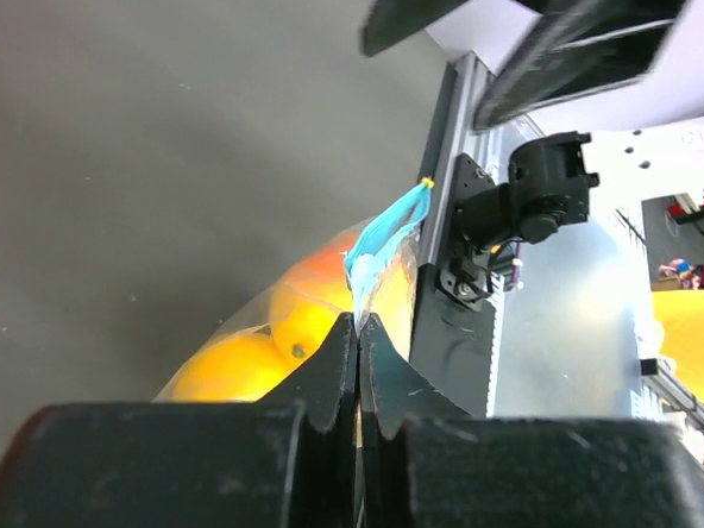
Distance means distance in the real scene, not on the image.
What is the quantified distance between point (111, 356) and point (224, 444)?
274mm

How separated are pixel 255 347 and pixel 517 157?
348mm

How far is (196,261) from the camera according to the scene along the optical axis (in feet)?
1.05

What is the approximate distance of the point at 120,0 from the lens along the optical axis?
0.34 metres

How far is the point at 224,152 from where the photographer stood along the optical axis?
35.9cm

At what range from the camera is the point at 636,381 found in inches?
29.41

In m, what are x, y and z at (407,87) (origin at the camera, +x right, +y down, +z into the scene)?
(0.066, -0.211, 0.554)

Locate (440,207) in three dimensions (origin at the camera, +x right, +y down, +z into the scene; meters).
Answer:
(0.099, -0.063, 0.516)

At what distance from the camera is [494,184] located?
60.3 centimetres

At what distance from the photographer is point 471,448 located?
32mm

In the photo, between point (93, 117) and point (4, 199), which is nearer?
point (4, 199)

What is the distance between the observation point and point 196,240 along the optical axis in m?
0.32

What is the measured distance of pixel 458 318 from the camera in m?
0.48

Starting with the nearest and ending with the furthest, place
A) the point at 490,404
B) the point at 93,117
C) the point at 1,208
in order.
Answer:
1. the point at 1,208
2. the point at 93,117
3. the point at 490,404

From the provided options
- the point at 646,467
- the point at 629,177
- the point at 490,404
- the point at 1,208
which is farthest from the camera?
the point at 490,404

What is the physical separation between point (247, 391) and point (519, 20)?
64.2cm

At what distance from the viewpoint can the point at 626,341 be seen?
76.3 centimetres

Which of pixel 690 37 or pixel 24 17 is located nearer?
pixel 24 17

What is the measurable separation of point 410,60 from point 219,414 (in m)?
0.61

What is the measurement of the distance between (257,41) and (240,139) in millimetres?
108

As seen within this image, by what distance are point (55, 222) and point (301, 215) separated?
7.09 inches

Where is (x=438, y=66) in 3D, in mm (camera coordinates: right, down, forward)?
(116, -265, 619)

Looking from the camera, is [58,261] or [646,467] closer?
[646,467]
